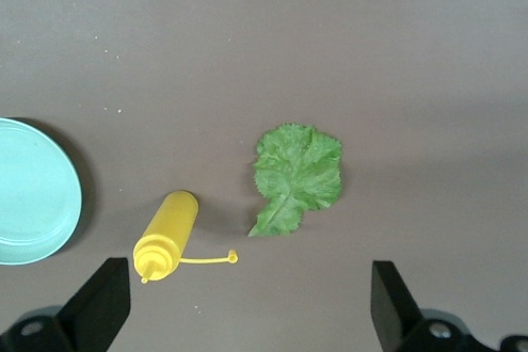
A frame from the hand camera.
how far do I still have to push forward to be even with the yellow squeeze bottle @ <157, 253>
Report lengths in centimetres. About 23.2 cm.
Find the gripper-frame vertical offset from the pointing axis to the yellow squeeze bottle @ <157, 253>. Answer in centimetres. 10.0 cm down.
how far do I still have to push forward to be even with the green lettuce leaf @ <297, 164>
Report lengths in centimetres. About 36.7 cm.
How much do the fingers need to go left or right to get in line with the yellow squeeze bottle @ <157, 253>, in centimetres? 11.0 cm left.
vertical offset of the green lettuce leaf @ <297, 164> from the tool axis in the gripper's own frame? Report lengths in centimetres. 4.2 cm down.
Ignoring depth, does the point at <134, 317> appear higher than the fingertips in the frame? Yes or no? No.
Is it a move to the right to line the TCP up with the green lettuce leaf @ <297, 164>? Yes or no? Yes.
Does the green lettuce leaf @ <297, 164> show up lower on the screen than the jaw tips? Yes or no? No.
